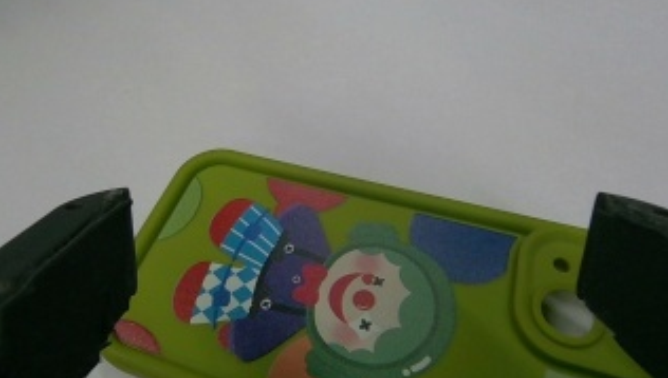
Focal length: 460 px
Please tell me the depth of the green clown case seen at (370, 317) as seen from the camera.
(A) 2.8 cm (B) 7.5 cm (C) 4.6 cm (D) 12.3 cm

D

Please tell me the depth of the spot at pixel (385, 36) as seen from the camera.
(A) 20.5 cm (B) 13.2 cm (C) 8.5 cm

A

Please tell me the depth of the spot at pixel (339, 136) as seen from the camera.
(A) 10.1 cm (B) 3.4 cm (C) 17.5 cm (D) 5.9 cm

C

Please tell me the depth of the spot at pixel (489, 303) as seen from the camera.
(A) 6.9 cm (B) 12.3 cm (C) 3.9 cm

B

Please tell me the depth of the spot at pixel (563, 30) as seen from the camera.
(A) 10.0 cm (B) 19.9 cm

B

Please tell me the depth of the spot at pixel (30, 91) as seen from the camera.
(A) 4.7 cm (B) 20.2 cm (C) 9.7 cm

B

